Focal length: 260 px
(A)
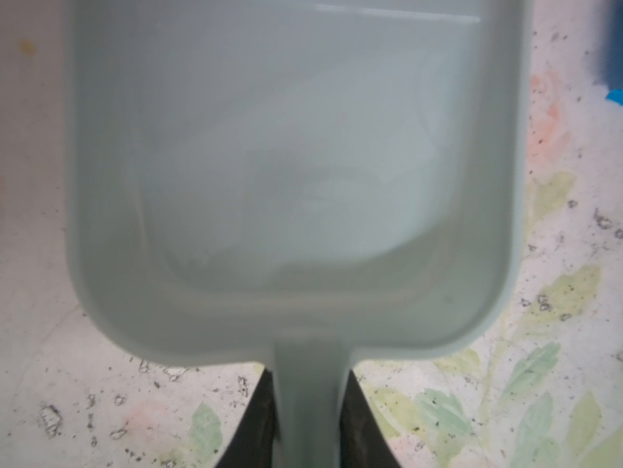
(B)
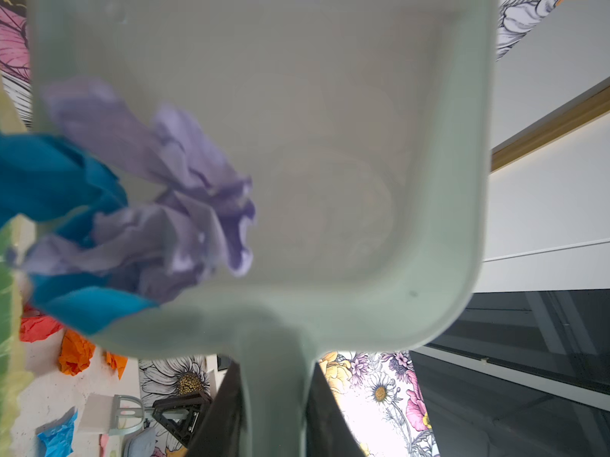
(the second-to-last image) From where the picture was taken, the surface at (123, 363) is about 5.4 in away.
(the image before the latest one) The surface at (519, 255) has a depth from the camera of 5.7 in.
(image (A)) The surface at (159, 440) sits 5.8 in from the camera.
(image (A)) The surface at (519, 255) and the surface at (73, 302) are 9.1 in apart.
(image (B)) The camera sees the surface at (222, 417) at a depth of 2.7 in.
